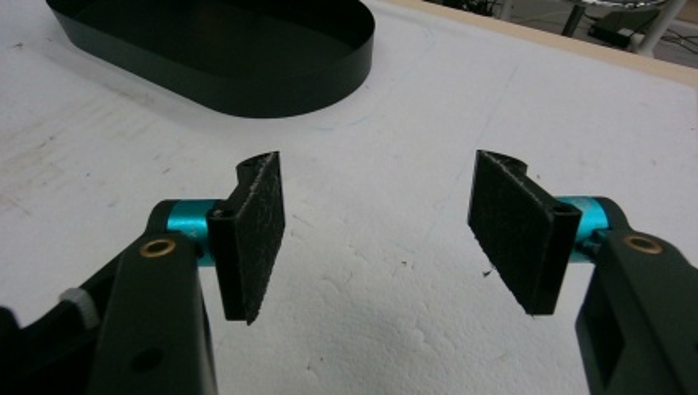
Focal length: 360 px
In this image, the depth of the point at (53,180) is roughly 201 mm.
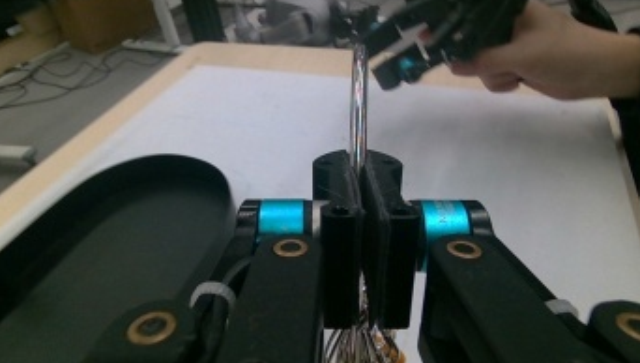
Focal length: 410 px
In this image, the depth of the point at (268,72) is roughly 533 mm.
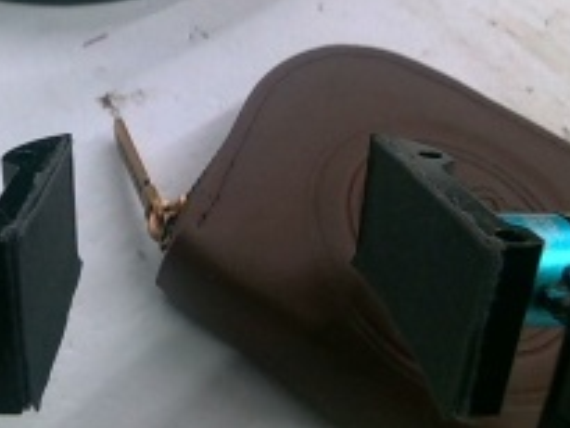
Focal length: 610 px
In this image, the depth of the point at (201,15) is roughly 181 mm.
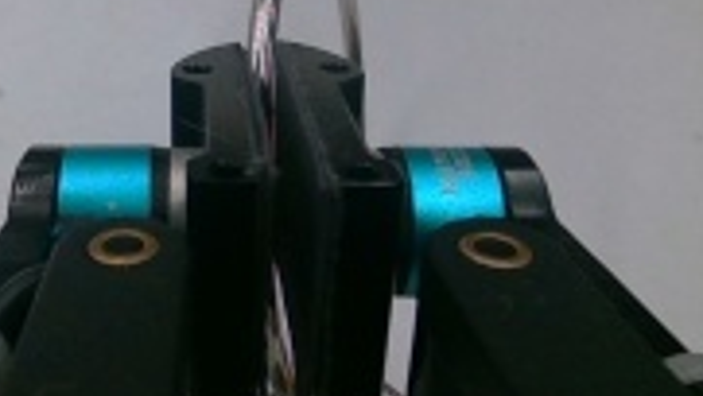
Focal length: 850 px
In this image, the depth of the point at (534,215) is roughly 92 mm.
